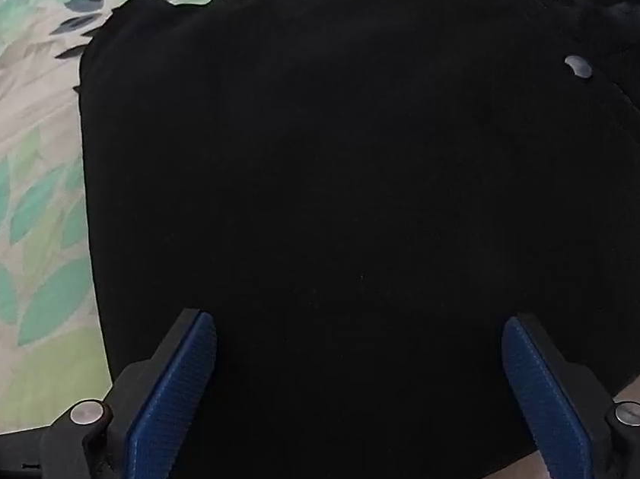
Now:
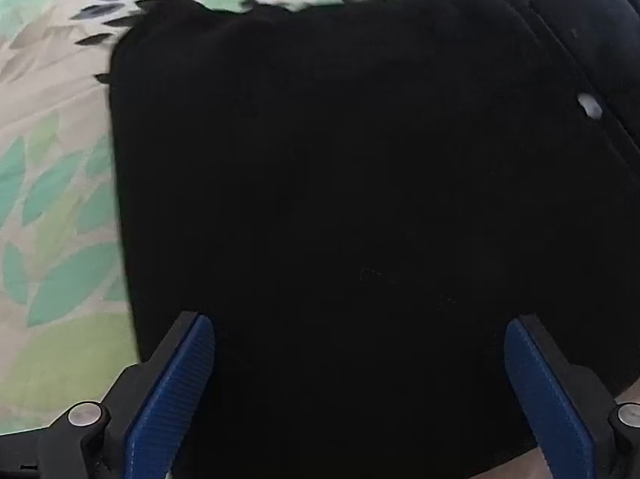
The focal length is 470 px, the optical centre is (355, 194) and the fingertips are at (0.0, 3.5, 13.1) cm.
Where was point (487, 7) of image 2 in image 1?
out of view
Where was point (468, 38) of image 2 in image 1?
[446, 8]
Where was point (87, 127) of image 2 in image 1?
[68, 140]
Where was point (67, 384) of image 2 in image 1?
[59, 399]
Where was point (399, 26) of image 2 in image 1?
[372, 1]
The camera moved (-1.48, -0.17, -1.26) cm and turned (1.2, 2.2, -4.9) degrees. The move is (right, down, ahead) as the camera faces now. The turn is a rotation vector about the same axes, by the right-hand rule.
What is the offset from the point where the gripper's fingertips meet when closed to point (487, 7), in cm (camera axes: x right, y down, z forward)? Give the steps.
Match in image 1: out of view, so can't triangulate
Depth ≈ 20.8 cm
Right of the camera ≈ 6.4 cm
Down from the camera ≈ -9.0 cm
From the fingertips = (right, down, depth) − fingertips = (6.4, -9.0, 20.8) − (0.0, 3.5, 13.1) = (6.4, -12.5, 7.7) cm
Would the fingertips close on that exact spot? no
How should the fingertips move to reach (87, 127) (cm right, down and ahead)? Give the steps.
Match in image 1: (68, 140)
Lens distortion: too large to triangulate
Depth ≈ 24.0 cm
Right of the camera ≈ -15.6 cm
Down from the camera ≈ -3.9 cm
From the fingertips = (right, down, depth) − fingertips = (-15.6, -3.9, 24.0) − (0.0, 3.5, 13.1) = (-15.6, -7.4, 10.9) cm
Would the fingertips close on that exact spot? no
